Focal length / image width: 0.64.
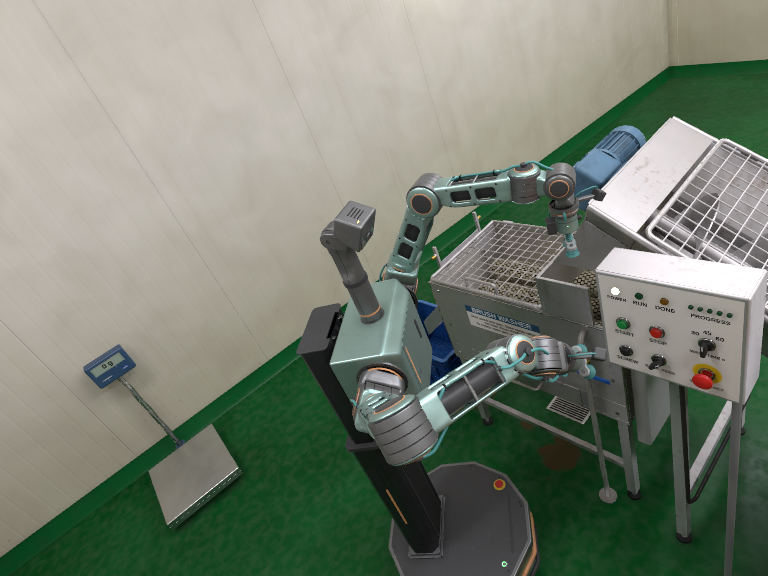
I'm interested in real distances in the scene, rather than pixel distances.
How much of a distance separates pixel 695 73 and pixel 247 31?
4650mm

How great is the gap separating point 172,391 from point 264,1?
7.886 feet

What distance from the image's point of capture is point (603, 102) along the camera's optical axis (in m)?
4.811

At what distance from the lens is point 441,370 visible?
2688 millimetres

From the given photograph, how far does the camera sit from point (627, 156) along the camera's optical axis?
154.3 cm

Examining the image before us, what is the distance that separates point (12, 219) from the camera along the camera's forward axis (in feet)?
8.005

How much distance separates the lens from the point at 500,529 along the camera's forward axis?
1.841m

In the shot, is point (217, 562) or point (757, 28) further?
point (757, 28)

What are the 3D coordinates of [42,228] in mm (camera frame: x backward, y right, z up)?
(-2520, -1736, 302)

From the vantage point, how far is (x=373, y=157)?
3.512 meters

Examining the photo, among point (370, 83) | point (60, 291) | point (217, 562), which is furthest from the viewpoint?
point (370, 83)

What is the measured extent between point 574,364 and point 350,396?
57.3 cm

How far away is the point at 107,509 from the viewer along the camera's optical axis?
301.7 cm

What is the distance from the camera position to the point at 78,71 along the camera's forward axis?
242.8cm

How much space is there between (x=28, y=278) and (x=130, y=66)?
3.960ft

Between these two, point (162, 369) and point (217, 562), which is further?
point (162, 369)

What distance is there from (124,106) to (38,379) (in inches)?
60.68

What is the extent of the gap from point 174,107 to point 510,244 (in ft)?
6.379

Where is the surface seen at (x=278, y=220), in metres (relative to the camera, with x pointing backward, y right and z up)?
(-3.236, -0.688, 0.441)

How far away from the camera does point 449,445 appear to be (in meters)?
2.528

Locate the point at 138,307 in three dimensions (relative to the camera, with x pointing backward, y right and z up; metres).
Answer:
(-2.891, -1.431, -0.114)

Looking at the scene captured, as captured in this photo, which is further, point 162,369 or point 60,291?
point 162,369

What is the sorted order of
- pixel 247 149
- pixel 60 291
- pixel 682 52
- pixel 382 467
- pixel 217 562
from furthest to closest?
pixel 682 52
pixel 247 149
pixel 60 291
pixel 217 562
pixel 382 467
